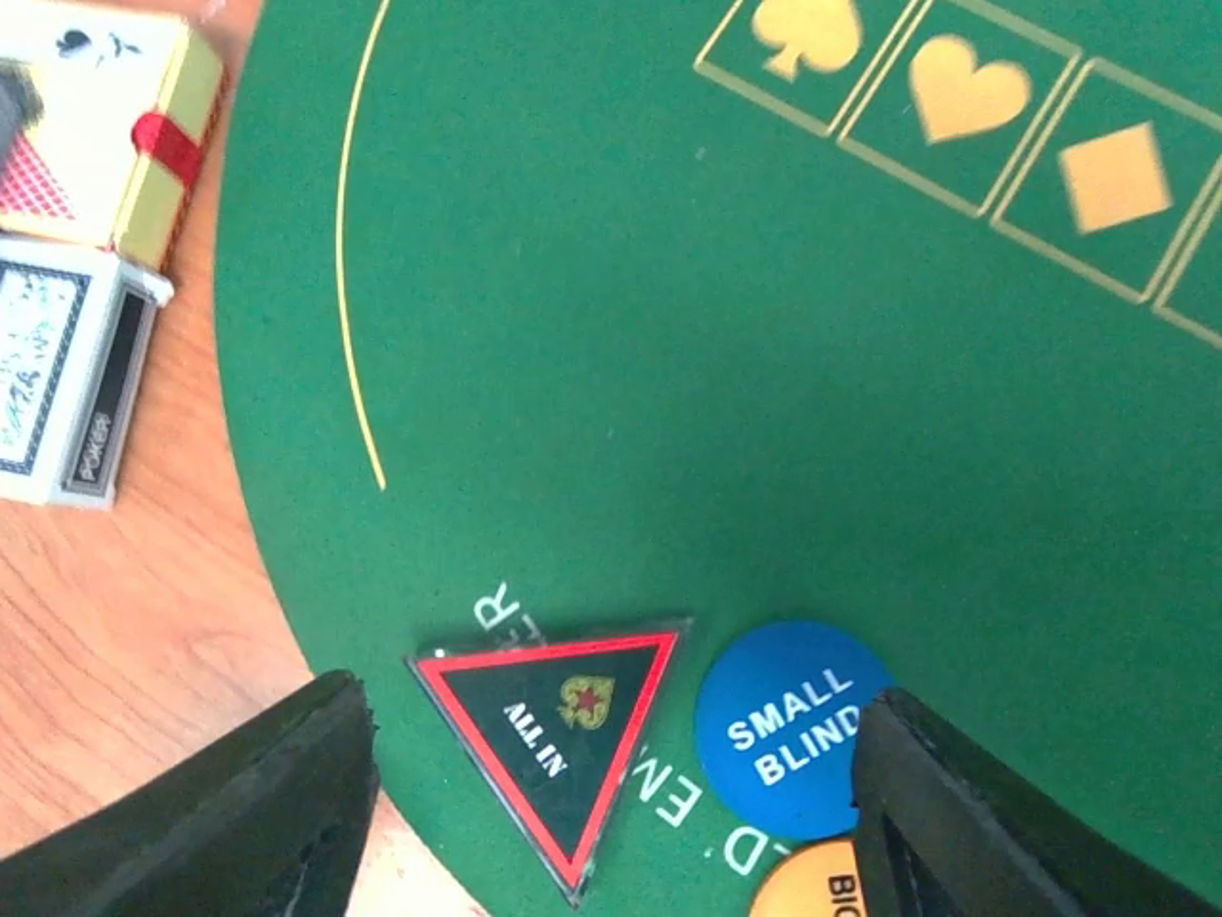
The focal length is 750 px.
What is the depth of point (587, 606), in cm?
18.4
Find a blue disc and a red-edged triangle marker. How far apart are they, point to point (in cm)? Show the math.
Blue disc: pixel (783, 698), depth ≈ 17.4 cm
Red-edged triangle marker: pixel (548, 717), depth ≈ 17.1 cm
Gap across the image ≈ 5.5 cm
Depth gap = 17.4 - 17.1 = 0.3 cm
Total distance = sqrt(gap across the image^2 + depth gap^2) = sqrt(5.5^2 + 0.3^2) = 5.5 cm
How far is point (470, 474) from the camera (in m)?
0.191
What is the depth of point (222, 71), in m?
0.210
